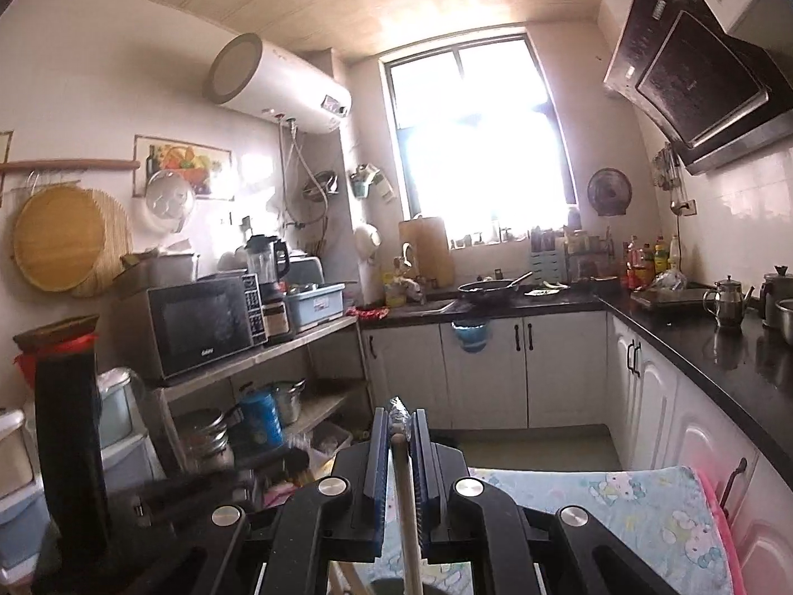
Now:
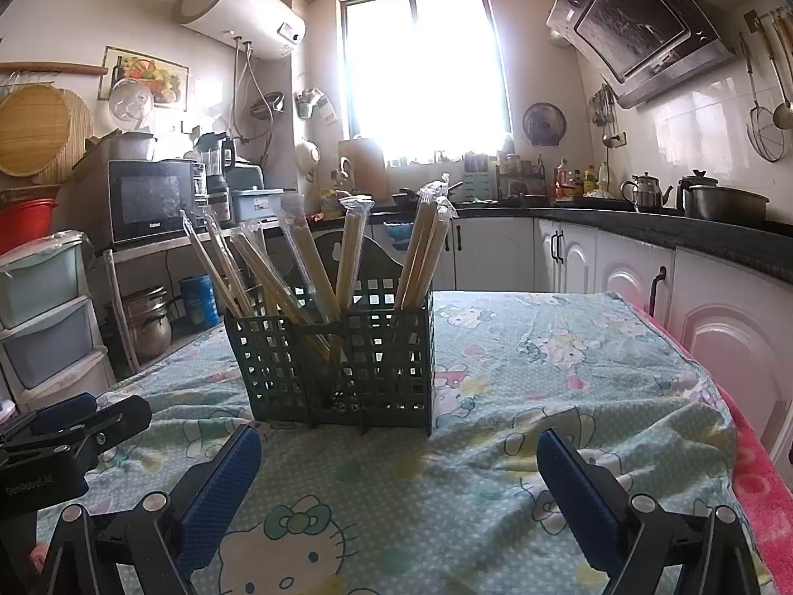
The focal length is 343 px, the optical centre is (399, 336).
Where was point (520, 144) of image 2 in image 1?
[586, 216]
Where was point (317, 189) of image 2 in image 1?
[379, 273]
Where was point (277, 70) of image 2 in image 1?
[327, 145]
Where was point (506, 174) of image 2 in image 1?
[575, 253]
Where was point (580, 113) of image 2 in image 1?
[644, 174]
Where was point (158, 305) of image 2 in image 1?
[218, 437]
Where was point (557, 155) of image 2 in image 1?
[626, 226]
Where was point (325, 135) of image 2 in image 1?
[384, 214]
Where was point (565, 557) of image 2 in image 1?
out of view
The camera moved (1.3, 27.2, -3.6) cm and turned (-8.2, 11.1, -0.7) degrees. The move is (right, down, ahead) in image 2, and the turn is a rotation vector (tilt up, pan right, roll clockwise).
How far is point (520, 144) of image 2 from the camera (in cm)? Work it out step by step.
Match in image 1: (586, 216)
Lens distortion: too large to triangulate
Depth by eye ≈ 186.8 cm
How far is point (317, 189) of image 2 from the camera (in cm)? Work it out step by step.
Match in image 1: (379, 273)
Lens distortion: too large to triangulate
Depth by eye ≈ 215.2 cm
